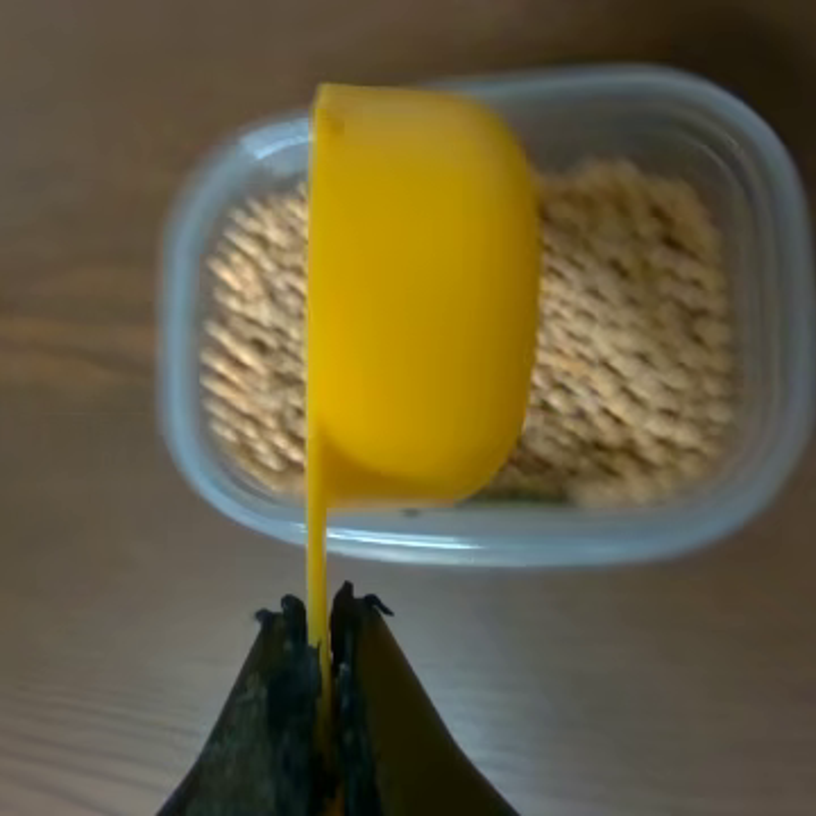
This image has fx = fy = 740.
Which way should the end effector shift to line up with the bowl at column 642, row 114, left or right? right
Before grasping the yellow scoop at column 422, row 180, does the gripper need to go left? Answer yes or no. no
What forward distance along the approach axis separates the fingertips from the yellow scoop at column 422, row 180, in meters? approx. 0.027 meters
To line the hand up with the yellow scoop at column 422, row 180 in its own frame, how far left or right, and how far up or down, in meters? 0.016 meters to the right, 0.058 meters up
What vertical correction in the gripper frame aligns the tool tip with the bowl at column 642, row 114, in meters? 0.061 meters up
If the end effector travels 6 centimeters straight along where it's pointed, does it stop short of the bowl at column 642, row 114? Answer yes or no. yes
